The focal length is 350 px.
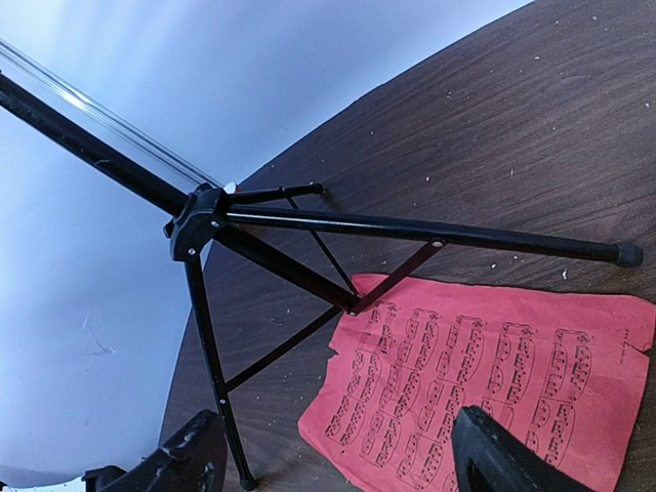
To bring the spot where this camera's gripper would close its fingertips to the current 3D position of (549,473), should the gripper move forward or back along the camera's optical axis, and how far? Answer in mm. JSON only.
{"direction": "back", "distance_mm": 41}

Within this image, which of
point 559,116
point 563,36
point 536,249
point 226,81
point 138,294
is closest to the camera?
point 536,249

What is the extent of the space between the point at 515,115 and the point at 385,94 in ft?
0.92

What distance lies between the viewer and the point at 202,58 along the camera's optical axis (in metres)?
0.60

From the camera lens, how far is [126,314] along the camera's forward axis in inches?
26.55

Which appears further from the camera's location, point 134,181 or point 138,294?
point 138,294

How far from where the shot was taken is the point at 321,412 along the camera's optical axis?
1.094 ft

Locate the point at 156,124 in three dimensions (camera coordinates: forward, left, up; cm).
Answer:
(76.4, 44.5, 29.9)

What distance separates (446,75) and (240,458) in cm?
58.3

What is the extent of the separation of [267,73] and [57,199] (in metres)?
0.55

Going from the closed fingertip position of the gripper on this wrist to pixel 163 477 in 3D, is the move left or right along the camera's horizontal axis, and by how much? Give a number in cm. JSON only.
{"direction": "left", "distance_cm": 3.7}

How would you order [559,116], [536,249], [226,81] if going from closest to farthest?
1. [536,249]
2. [559,116]
3. [226,81]

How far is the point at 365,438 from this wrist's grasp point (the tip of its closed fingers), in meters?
0.23

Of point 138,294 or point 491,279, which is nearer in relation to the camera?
point 491,279

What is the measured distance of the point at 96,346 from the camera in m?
0.60

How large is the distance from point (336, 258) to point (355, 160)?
0.17 metres

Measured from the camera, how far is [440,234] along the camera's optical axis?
20.9 centimetres

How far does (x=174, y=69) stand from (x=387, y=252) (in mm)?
604

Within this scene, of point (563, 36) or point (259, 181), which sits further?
point (259, 181)

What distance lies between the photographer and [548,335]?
0.22 metres

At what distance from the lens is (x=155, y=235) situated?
785 mm

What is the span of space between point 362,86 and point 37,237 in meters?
0.75

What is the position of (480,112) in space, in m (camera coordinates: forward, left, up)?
(0.384, -0.182, 0.162)

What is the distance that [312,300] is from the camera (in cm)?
44.2

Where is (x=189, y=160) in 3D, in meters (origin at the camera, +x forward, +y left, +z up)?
(0.866, 0.388, 0.224)

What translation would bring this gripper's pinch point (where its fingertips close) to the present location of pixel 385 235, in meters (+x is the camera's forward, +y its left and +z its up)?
(0.125, -0.032, 0.060)

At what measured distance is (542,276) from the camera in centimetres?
24.6
